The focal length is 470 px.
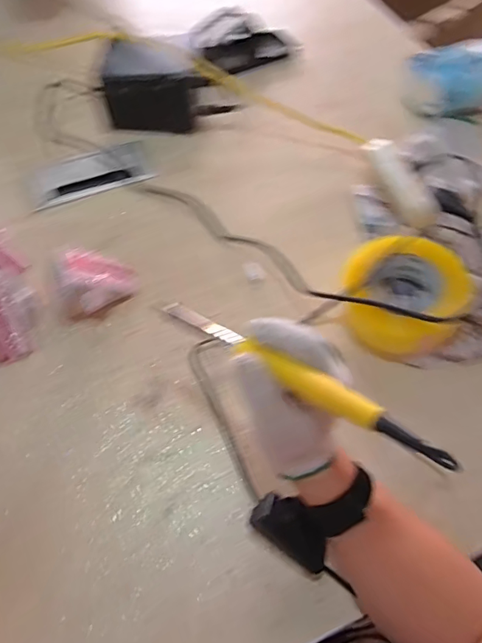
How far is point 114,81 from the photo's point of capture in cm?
65.1

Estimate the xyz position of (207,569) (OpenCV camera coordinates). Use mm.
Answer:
(-30, 217, 410)

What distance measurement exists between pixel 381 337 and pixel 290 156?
0.991 ft

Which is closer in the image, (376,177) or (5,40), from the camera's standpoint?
(376,177)

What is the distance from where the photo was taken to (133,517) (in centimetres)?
43.0

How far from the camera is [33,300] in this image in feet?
1.664

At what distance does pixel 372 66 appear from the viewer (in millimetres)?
776

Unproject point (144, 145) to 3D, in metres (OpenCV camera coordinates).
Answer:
(-0.137, -0.249, 0.664)

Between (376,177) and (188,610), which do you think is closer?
(188,610)

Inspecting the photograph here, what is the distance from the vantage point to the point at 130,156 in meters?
0.655

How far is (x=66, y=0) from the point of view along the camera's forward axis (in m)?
0.830

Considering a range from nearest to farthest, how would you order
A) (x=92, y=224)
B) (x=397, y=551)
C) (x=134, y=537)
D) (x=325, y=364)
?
(x=325, y=364)
(x=397, y=551)
(x=134, y=537)
(x=92, y=224)

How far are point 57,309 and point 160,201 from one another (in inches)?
8.28

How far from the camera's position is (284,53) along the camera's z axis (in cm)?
80.1

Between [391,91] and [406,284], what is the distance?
0.386m

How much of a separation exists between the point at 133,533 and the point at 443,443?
12.74 inches

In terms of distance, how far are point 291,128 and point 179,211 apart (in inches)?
8.18

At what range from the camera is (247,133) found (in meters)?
0.683

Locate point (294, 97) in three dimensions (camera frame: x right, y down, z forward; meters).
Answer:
(0.093, -0.387, 0.810)

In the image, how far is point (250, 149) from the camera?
0.672 m

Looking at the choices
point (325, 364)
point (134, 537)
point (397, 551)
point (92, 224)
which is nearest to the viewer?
point (325, 364)

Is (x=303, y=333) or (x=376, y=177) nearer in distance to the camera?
(x=303, y=333)

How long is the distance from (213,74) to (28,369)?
450 millimetres
